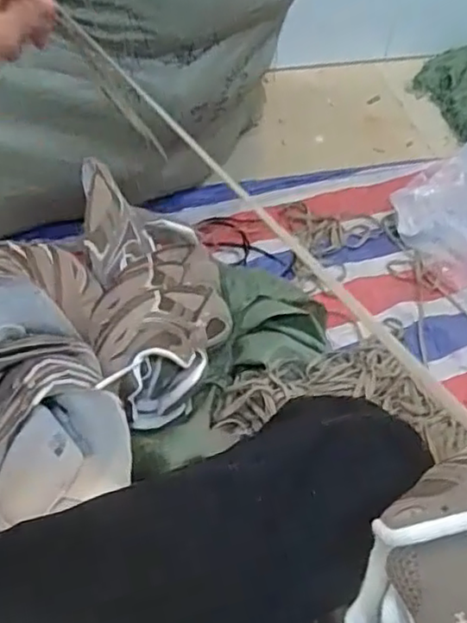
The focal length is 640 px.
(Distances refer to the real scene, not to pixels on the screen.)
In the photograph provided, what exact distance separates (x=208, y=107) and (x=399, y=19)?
2.341 ft

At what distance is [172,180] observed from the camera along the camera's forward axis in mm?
1141

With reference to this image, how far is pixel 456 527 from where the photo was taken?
24.4 cm

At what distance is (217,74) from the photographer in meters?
0.950

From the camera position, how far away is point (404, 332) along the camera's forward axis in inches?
40.30

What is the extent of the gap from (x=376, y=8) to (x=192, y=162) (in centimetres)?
63.9

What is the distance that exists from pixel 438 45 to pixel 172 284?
1018mm

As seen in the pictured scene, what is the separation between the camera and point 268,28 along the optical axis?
3.107 ft

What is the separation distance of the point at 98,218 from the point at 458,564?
30.63 inches

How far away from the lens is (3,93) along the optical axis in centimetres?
91.9

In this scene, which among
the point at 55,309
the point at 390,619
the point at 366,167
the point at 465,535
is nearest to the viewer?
the point at 465,535

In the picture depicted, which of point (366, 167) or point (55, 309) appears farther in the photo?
point (366, 167)

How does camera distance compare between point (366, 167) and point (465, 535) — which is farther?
point (366, 167)

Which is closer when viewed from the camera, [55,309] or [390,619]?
[390,619]

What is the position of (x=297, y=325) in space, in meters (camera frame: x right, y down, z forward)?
(0.095, 0.022, 0.925)

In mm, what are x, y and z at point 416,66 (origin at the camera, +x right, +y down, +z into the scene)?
(421, -558, 1469)

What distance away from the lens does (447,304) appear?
107.3cm

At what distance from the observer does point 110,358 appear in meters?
0.785

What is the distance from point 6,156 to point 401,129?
0.796 metres

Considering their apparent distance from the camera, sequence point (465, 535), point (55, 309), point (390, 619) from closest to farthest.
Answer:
point (465, 535), point (390, 619), point (55, 309)

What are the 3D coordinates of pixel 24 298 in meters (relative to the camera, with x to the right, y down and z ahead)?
(-0.238, -0.013, 0.751)

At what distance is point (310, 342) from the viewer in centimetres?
92.7

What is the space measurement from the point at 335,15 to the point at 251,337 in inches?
32.86
